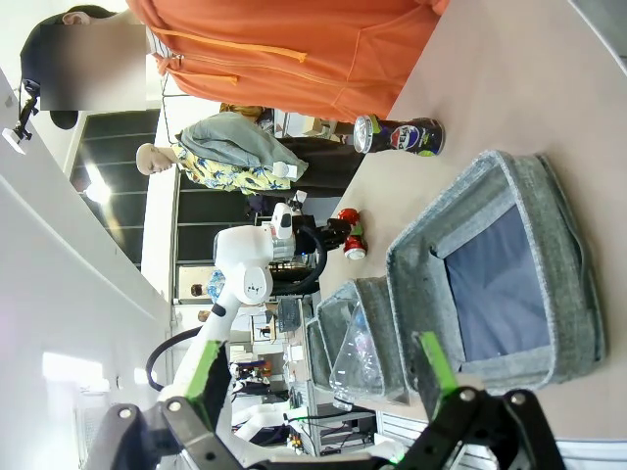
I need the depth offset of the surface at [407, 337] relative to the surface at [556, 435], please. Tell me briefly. by 0.21 m
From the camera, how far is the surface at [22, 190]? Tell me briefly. I'd estimate 2.02 m.
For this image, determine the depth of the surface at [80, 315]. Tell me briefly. Roughly 2.79 m.
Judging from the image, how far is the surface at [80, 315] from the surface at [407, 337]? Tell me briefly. Straight line: 3.33 m.
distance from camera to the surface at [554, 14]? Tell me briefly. 0.25 m, roughly.
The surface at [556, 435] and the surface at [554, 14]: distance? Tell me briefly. That's roughly 0.45 m.
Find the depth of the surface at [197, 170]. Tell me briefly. 1.75 m from the camera.
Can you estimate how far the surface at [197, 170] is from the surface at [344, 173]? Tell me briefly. Roughly 0.77 m.
